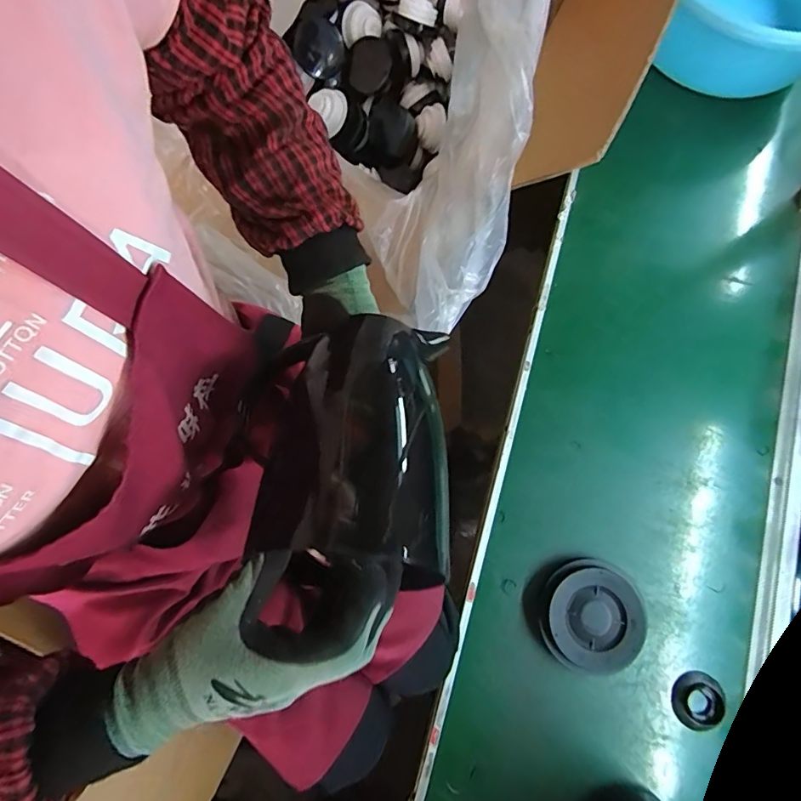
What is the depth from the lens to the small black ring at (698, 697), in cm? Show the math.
Edge pixels: (697, 670), (697, 731)
True size parallel to the image plane ≈ 6.5 cm
Size in pixels = 731 − 670 = 61 px
Focal length ≈ 470 px
Depth = focal length × true size / size in pixels = 470 × 6.5 / 61 = 50.1 cm
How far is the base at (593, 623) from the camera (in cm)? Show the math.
Edge pixels: (593, 558), (593, 674)
True size parallel to the image plane ≈ 13.1 cm
Size in pixels = 674 − 558 = 116 px
Depth = focal length × true size / size in pixels = 470 × 13.1 / 116 = 53.1 cm
